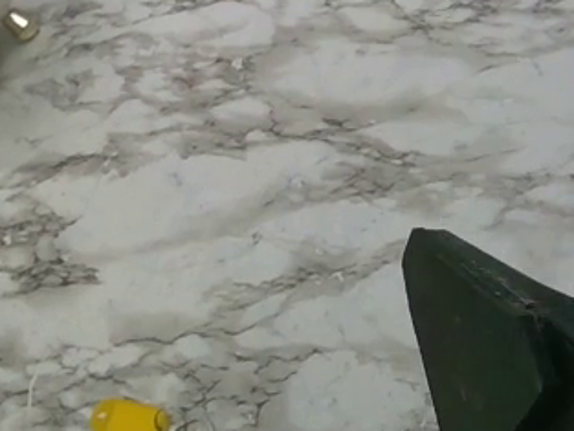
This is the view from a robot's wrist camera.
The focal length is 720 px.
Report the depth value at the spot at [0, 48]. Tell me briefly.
Estimated at 61.9 cm.
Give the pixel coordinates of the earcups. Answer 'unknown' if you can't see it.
unknown
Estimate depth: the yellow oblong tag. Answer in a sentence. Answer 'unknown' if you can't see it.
The depth is 38.9 cm.
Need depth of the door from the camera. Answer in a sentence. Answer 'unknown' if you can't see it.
unknown
